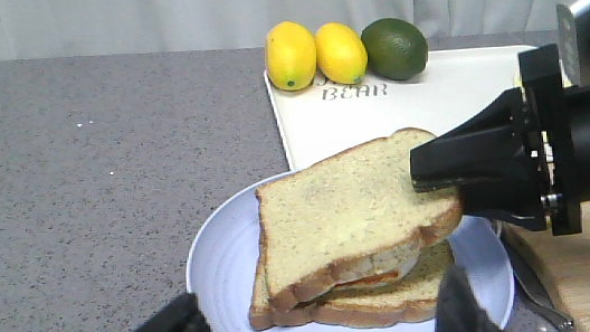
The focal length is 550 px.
[request] Does the bread need to move down or up in the image so that it reaches the lime?
[reply] Up.
[request] Camera stays still; the lime moves. Right or left to be horizontally centred?
[reply] Left.
[request] The bread is the goal; which way does the lime move relative to the camera: farther or closer?
[reply] Closer.
[request] Is the lime narrower than 3 cm or not? Return a boolean.
[reply] False
